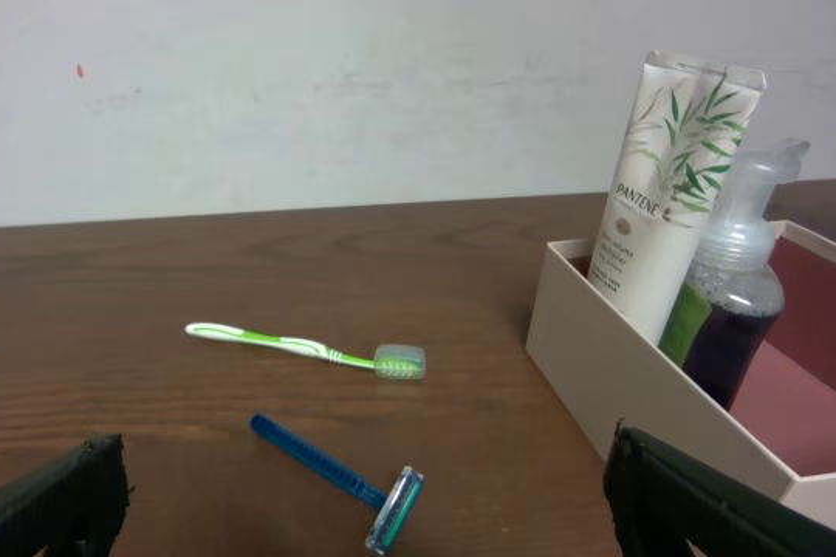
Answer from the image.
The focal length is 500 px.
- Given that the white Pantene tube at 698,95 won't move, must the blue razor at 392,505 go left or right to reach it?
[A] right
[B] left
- [A] right
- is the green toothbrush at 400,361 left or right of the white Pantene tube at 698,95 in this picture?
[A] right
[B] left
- [B] left
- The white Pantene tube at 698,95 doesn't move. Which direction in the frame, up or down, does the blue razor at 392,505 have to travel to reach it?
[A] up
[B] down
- [A] up
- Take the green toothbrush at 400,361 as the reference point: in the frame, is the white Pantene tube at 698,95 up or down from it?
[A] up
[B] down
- [A] up
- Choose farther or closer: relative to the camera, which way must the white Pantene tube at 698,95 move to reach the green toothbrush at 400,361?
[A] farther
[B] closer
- [A] farther
